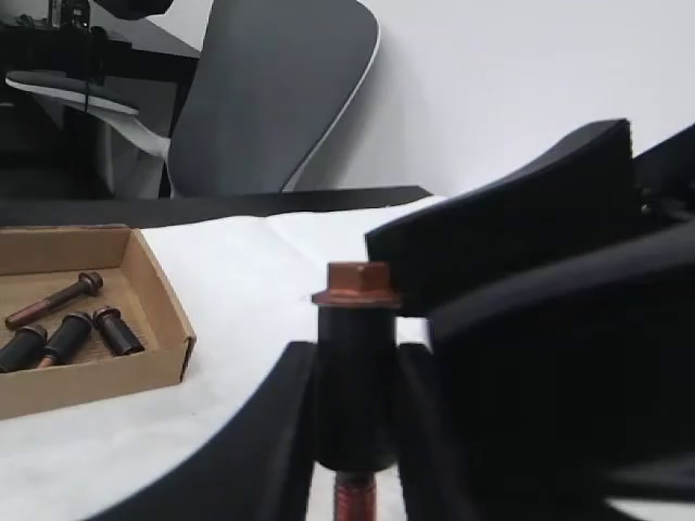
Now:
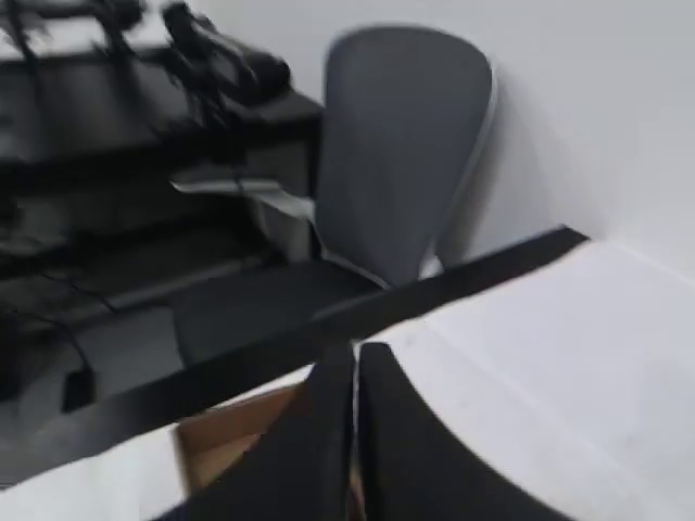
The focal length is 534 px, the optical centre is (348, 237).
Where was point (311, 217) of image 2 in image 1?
[164, 154]
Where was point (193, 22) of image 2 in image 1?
out of view
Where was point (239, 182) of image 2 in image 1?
[88, 96]
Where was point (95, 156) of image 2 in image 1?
out of view
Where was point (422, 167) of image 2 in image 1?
[293, 107]
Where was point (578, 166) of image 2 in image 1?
[437, 127]
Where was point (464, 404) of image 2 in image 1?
[290, 287]
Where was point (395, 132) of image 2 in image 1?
[271, 71]
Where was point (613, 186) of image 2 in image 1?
[464, 147]
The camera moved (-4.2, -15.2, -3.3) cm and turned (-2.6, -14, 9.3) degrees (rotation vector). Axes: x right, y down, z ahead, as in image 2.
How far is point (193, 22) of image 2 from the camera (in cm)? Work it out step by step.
Match in image 1: out of view, so can't triangulate
Estimated depth ≈ 123.6 cm
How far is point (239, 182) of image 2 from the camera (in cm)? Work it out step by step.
Match in image 1: (88, 96)
Lens distortion: small
Corrected for the turn = (88, 96) rotated by (2.6, 14, -9.3) degrees = (213, 114)
Shift in y = 114 - 182 = -68 px
Pixels from centre = 114 - 237 = -123 px
Depth = (focal length * move down - pixels from centre * move ahead) / shift = (534 * (-15.2) - (-123) * (-3.3)) / (-68) = (-8116.8 - 405.9) / (-68) = -8522.7 / (-68) = 125.3 cm
